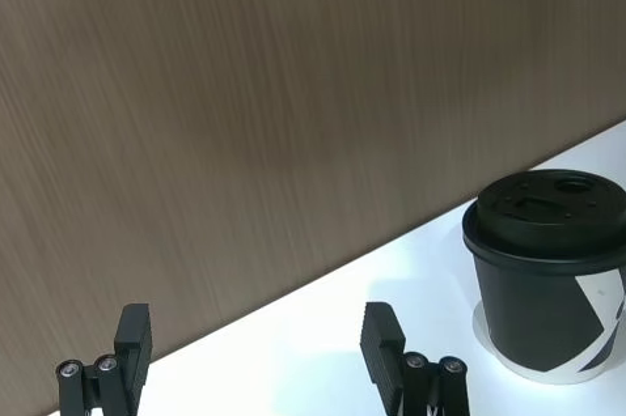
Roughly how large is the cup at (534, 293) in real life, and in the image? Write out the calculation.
Physical span ≈ 12.4 cm
Edges: (509, 367), (576, 171)
Span in pixels = √((576 − 509)² + (367 − 171)²) = 207 px
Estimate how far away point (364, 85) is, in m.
0.432
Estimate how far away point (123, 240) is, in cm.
38.4
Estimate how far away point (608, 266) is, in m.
0.249
